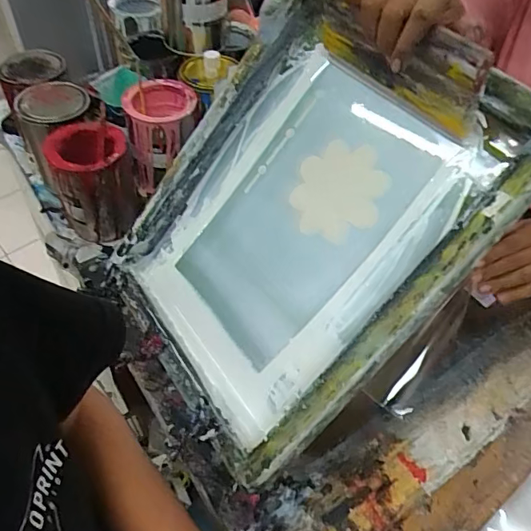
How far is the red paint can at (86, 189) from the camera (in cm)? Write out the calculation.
Opposite edges: (77, 122), (116, 241)
Physical size ≈ 19.5 cm
Size in the image = sqrt((116 - 77)^2 + (241 - 122)^2) = 125 px
Focal length ≈ 480 px
Distance from the camera = focal length * physical size / size in the image = 480 * 19.5 / 125 = 74.9 cm
